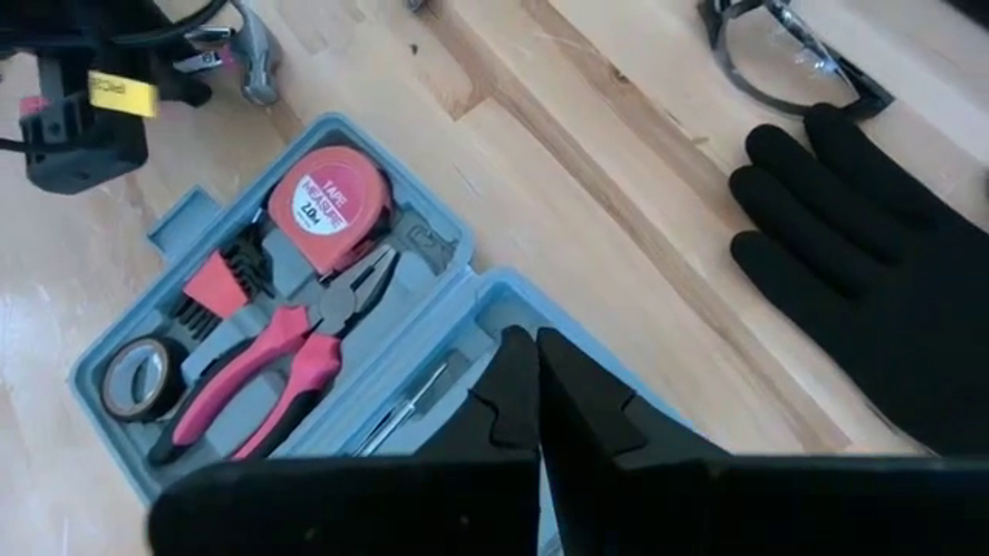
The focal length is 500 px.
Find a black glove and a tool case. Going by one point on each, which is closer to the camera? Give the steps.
Black glove: pixel (863, 257), depth ≈ 21.4 cm
Tool case: pixel (441, 317), depth ≈ 24.1 cm
Depths: 21.4 < 24.1
Closer to the camera: black glove
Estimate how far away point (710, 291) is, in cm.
23.8
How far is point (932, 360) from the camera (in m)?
0.200
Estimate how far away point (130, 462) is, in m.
0.251
